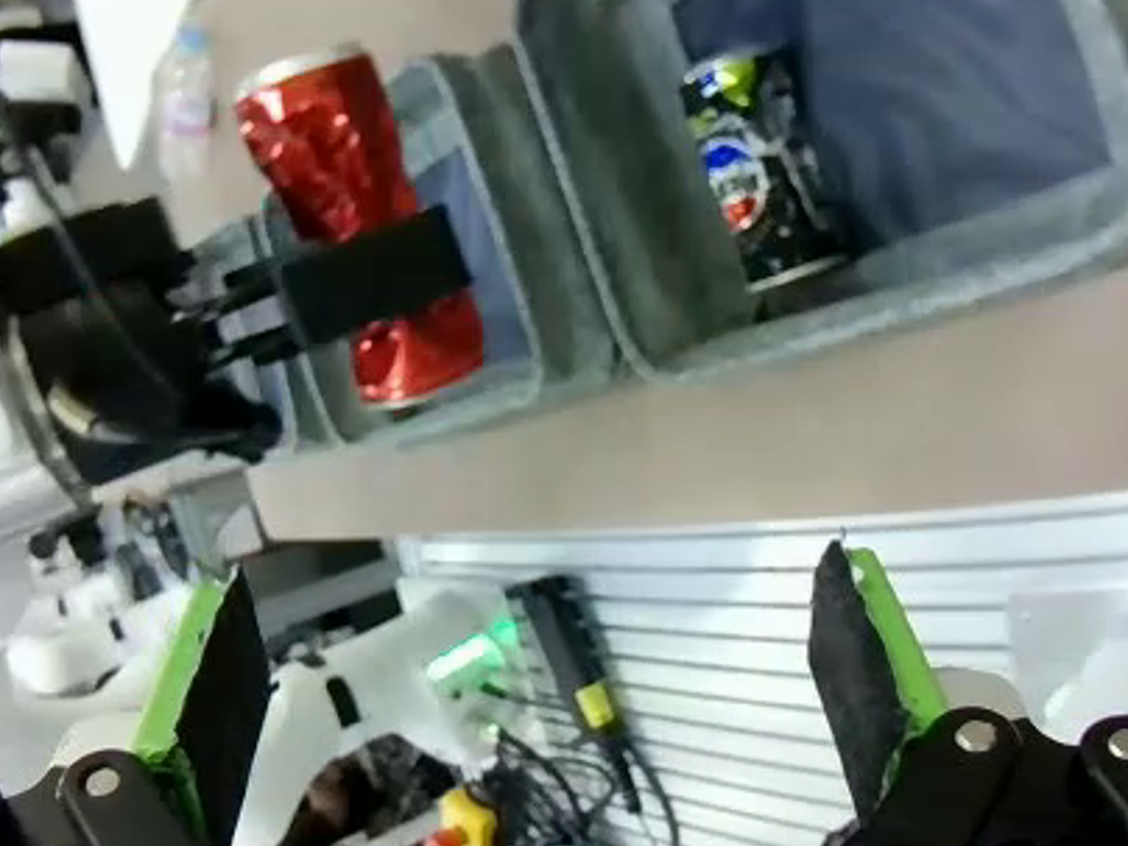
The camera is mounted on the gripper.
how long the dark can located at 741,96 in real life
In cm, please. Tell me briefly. 11.2 cm end to end.
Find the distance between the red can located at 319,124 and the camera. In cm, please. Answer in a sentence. The camera is 33.7 cm from the red can located at 319,124.
